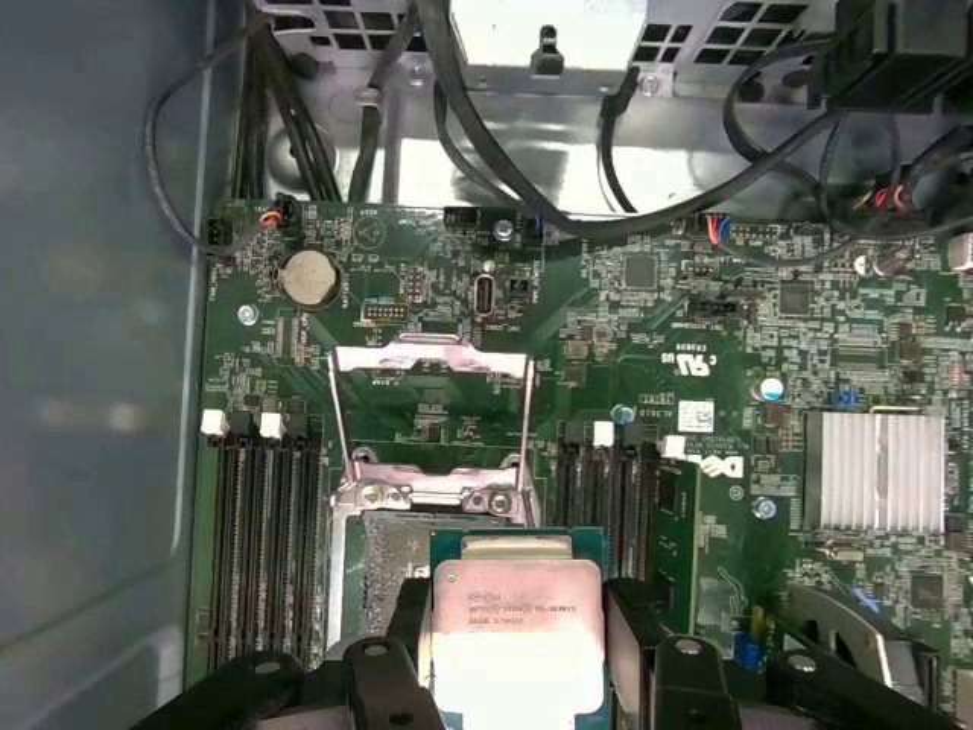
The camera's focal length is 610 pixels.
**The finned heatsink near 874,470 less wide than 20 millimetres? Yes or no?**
No.

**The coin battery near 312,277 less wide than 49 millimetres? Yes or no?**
Yes.

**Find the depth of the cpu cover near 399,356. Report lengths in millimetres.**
222

